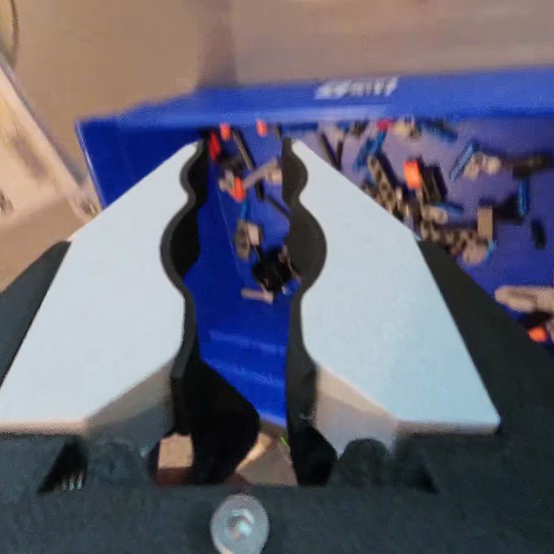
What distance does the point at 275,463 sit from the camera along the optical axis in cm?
46.8

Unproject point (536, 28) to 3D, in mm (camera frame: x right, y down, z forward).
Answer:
(125, -123, 223)

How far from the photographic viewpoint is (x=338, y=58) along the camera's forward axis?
0.882 ft

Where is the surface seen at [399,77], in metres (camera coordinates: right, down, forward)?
(0.068, -0.115, 0.259)

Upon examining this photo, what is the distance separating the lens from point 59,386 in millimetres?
69

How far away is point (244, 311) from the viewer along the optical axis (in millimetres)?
410

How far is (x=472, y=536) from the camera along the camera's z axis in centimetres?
5.5

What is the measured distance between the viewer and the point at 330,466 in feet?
1.06

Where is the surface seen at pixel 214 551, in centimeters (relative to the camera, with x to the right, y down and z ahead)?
(-0.7, 2.7, 5.3)

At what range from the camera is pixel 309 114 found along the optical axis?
18.9 cm

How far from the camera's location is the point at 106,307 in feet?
0.26

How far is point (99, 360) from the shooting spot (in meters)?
0.07
